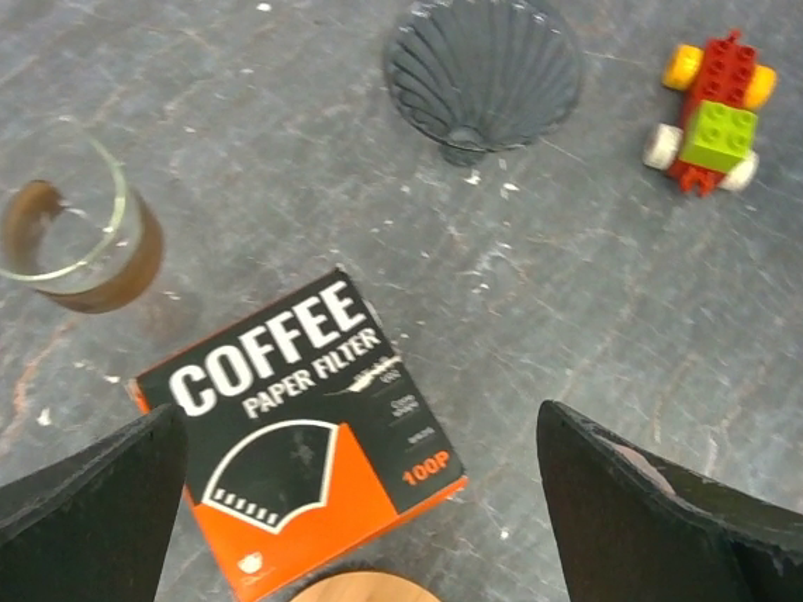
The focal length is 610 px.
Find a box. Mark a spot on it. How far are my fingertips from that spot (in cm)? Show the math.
Where the fingertips would meet: at (358, 415), depth ≈ 14.9 cm
Box: at (321, 457), depth ≈ 31.1 cm
Ahead = object depth - fingertip depth = 31.1 - 14.9 = 16.2 cm
Right of the fingertips ≈ -2.1 cm
Down from the fingertips ≈ 4.2 cm
Distance = sqrt(ahead^2 + right^2 + down^2) = sqrt(16.2^2 + (-2.1)^2 + 4.2^2) = 16.9 cm
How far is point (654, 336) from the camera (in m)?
0.380
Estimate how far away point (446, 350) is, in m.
0.381
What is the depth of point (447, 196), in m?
0.405
